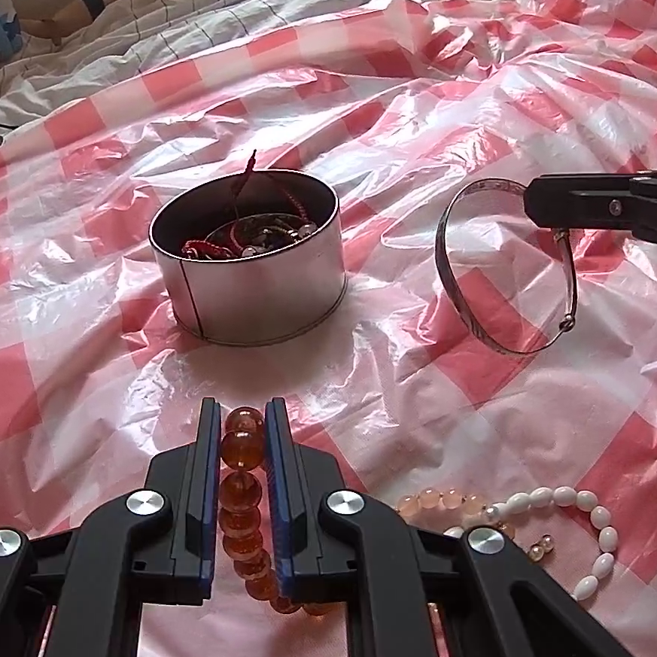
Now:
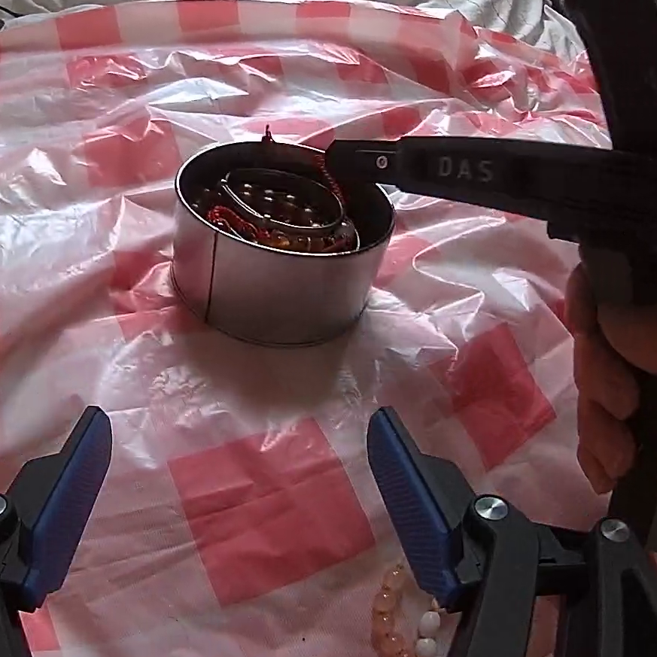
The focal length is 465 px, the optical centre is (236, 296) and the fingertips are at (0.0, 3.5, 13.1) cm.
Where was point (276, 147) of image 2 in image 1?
[234, 180]
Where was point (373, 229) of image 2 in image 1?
[325, 222]
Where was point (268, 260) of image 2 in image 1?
[232, 270]
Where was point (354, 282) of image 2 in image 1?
[311, 272]
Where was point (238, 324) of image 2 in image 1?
[228, 333]
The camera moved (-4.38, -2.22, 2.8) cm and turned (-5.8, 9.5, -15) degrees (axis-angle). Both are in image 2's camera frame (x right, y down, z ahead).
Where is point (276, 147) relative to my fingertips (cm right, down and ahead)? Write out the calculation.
Match in image 1: (234, 180)
Lens distortion: small
With the camera's turn undone = (234, 180) rotated by (5.8, -9.5, 15) degrees = (194, 121)
Shift in x = 194 - 276 = -82 px
Pixels from centre = 194 - 236 = -42 px
Depth = (focal length * move right - pixels from centre * move ahead) / shift = (465 * (-4.38) - (-42) * 2.8) / (-82) = (-2036.7 - (-117.6)) / (-82) = -1919.1 / (-82) = 23.4 cm
Right of the camera ~ 2.1 cm
Down from the camera ~ -7.8 cm
Offset = (right, down, depth) - fingertips = (2.1, -7.8, 23.4) - (0.0, 3.5, 13.1) = (2.1, -11.3, 10.3) cm
Between the fingers? no
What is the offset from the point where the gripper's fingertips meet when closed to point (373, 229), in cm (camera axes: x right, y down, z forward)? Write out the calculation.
Match in image 1: (325, 222)
Lens distortion: small
With the camera's turn undone = (325, 222) rotated by (5.8, -9.5, 15) degrees = (271, 191)
Shift in x = 271 - 373 = -102 px
Pixels from centre = 271 - 236 = 35 px
Depth = (focal length * move right - pixels from centre * move ahead) / shift = (465 * (-4.38) - 35 * 2.8) / (-102) = (-2036.7 - 98) / (-102) = -2134.7 / (-102) = 20.9 cm
Right of the camera ~ 6.4 cm
Down from the camera ~ -3.2 cm
Offset = (right, down, depth) - fingertips = (6.4, -3.2, 20.9) - (0.0, 3.5, 13.1) = (6.4, -6.7, 7.8) cm
Between the fingers? no
